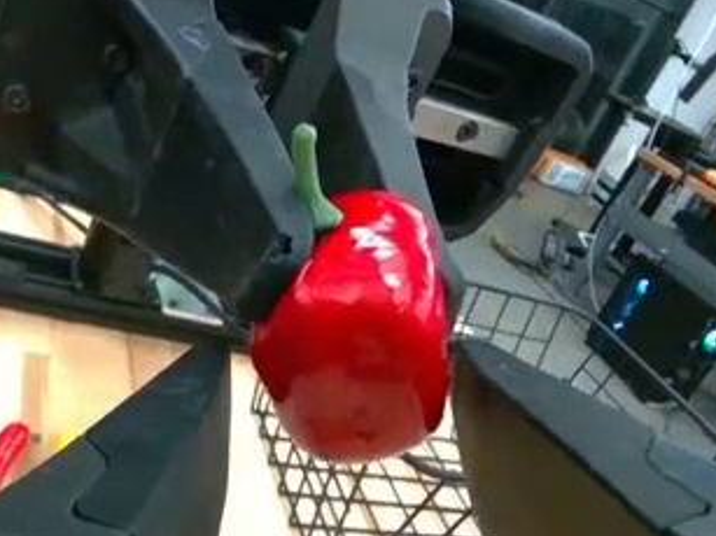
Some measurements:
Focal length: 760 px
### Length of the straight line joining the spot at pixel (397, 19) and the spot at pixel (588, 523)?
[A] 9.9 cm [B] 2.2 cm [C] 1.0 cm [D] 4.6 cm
[A]

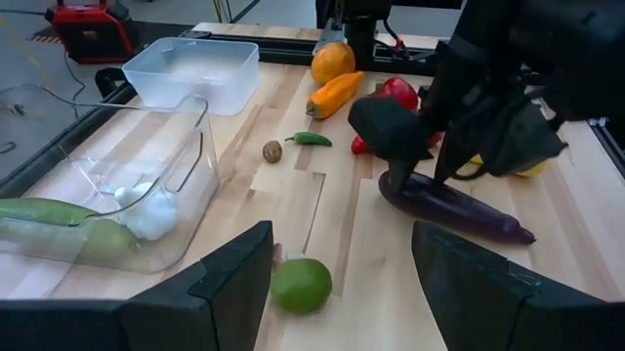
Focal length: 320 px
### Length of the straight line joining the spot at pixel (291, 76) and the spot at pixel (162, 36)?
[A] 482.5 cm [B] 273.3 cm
[B]

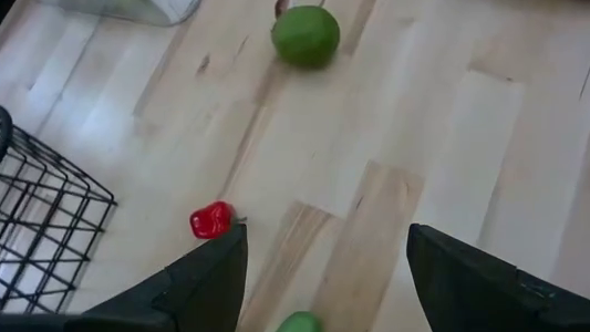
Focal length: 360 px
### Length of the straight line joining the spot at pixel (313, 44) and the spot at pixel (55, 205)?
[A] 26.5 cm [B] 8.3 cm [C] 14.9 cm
[A]

